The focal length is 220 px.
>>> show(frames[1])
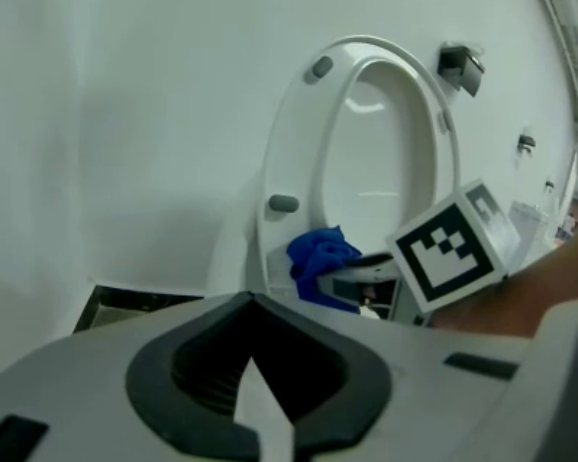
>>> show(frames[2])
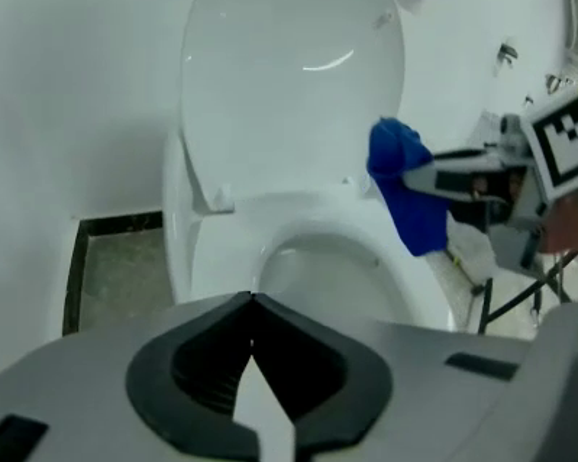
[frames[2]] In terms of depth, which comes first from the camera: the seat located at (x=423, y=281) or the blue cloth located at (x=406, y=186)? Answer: the blue cloth
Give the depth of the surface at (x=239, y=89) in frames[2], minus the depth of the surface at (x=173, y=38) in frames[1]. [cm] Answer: -8.0 centimeters
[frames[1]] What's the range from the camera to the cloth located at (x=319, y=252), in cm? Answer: 25.6 centimeters
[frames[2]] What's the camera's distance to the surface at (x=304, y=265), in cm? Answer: 45.4 centimeters
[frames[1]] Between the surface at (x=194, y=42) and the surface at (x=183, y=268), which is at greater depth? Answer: the surface at (x=183, y=268)
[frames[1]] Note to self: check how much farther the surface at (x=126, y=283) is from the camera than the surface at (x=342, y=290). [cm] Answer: 32.5 centimeters
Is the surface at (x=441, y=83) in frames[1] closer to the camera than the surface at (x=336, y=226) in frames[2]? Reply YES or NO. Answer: NO
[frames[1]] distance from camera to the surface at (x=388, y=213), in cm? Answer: 35.2 centimeters
